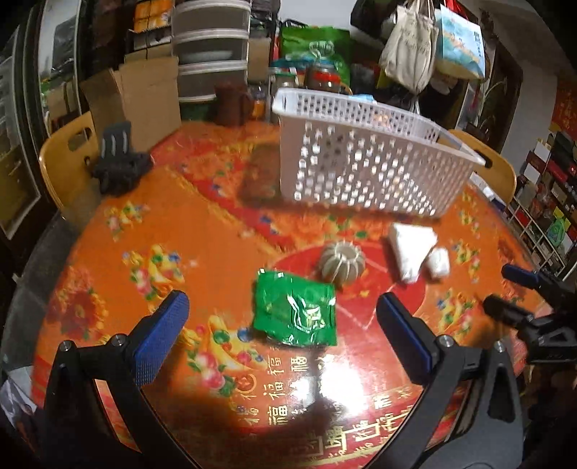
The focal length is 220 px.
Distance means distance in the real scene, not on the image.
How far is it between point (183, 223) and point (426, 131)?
45.7cm

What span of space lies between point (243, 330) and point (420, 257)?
0.198m

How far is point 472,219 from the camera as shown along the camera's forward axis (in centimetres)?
31.7

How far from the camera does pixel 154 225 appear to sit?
0.244 m

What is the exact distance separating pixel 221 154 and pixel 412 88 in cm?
86.9

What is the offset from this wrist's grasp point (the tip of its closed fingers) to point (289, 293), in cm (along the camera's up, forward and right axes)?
(-1.9, 4.8, 0.6)

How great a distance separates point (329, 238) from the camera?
0.254 metres

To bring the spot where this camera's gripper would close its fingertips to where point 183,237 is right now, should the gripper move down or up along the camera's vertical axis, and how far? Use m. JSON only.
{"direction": "up", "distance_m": 0.024}

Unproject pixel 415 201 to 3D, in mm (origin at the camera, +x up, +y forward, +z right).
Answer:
(37, 263, 182)

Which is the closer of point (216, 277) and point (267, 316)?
point (267, 316)

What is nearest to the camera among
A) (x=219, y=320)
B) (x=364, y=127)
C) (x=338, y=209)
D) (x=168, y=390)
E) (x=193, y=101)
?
(x=168, y=390)

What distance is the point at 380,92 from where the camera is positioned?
99.9cm

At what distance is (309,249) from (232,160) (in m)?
0.232

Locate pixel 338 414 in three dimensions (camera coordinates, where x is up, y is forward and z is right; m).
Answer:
(-0.140, 0.119, 0.042)

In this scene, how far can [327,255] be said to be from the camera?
193 mm

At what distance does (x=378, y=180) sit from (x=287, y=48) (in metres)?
1.077

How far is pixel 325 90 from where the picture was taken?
57.7 cm

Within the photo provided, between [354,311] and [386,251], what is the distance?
0.095m

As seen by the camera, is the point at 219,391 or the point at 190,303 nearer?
the point at 219,391

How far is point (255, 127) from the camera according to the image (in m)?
0.514

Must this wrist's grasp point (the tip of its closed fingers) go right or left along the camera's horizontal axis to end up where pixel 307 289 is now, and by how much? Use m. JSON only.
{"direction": "right", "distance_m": 0.021}

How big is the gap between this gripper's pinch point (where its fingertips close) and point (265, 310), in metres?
0.054

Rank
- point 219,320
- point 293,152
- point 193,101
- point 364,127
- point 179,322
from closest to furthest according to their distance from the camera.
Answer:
point 179,322
point 219,320
point 364,127
point 293,152
point 193,101

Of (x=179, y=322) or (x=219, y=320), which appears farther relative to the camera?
(x=219, y=320)

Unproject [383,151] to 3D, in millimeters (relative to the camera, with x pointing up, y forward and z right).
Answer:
(83, 212, 109)

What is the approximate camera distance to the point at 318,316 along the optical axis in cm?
16.9

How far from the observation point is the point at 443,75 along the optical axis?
61.5 centimetres
